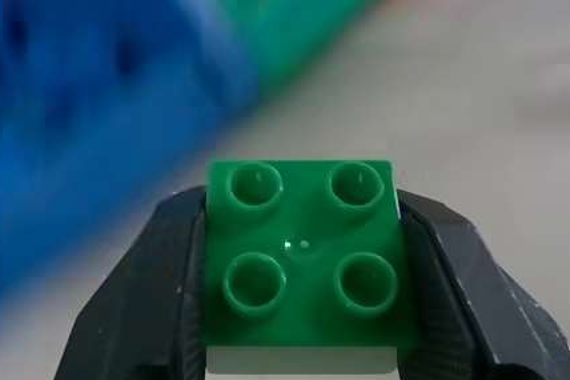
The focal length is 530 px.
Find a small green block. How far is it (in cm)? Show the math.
Position in the image: (300, 268)
Edge pixels: (310, 160), (310, 373)
Span in pixels = 373 - 160 = 213 px
Physical span ≈ 3.4 cm
Depth = focal length × physical span / span in pixels = 530 × 3.4 / 213 = 8.5 cm
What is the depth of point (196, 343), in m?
0.068
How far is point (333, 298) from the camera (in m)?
0.076
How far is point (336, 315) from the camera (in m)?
0.074
